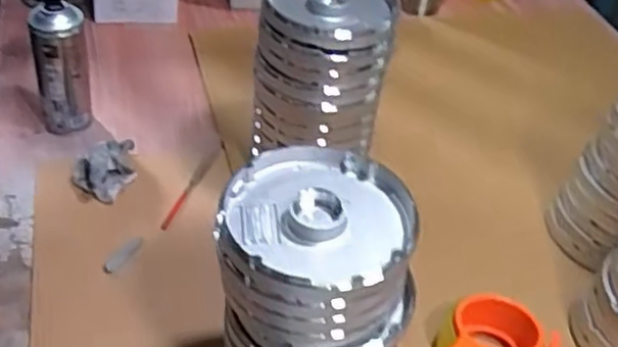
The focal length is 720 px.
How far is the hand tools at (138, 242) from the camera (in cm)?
81.4
